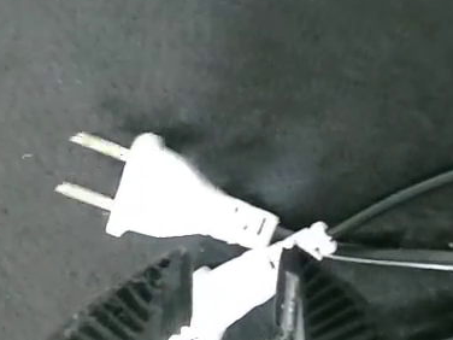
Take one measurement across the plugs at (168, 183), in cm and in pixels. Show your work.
Physical span: about 2.3 cm
Opposite edges: (164, 237), (172, 149)
Apparent span = sqrt((172 - 164)^2 + (237 - 149)^2) = 88 px
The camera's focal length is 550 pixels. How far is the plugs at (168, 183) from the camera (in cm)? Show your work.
Distance = focal length * physical span / apparent span = 550 * 2.3 / 88 = 14.4 cm
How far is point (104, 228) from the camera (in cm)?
15.5
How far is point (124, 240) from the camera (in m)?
0.15
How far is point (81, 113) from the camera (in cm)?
14.5
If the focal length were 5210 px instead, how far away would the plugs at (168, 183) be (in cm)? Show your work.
Distance = focal length * physical span / apparent span = 5210 * 2.3 / 88 = 136.2 cm
